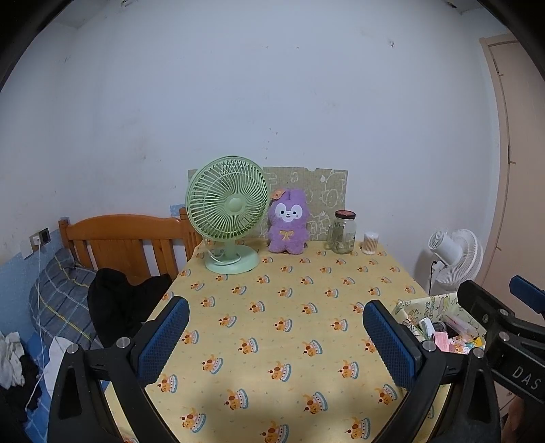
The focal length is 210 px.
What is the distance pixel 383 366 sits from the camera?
11.26 inches

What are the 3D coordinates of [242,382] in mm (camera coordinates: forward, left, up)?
(276, 52, -232)

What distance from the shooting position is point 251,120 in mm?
656

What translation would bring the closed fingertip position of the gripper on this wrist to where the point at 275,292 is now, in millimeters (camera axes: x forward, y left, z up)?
(381, -3, -101)

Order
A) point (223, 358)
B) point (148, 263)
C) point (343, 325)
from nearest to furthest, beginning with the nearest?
point (223, 358) < point (343, 325) < point (148, 263)

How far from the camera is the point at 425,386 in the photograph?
0.041 metres

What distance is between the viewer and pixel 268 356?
13.05 inches

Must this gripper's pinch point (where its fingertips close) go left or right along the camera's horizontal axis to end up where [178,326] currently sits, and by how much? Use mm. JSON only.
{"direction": "left", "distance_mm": 48}

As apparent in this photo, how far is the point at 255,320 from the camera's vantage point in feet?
1.382

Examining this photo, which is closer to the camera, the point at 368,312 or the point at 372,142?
the point at 368,312

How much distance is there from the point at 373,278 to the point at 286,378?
401mm

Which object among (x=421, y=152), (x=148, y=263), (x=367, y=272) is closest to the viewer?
(x=367, y=272)

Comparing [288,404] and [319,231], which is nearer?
[288,404]

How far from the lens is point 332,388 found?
0.262 m

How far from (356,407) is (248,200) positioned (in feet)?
1.596

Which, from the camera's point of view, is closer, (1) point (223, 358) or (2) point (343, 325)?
(1) point (223, 358)

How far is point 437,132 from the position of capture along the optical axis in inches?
25.04

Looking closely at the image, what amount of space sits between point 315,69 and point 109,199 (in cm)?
103.0

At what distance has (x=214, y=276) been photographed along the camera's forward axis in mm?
575

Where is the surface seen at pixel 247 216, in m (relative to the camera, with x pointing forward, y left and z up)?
(0.525, 0.069, 0.055)

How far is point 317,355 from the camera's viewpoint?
1.078ft

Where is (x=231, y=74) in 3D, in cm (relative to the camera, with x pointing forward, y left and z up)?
(58.2, 15.8, 59.8)

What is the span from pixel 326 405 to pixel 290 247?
520mm

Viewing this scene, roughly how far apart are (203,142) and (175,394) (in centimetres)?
75.1

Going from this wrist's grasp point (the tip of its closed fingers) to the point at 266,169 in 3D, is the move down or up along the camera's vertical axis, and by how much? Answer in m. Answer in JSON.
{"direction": "up", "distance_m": 0.282}

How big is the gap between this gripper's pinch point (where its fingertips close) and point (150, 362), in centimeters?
8.6

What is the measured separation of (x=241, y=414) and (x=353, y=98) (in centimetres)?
93.8
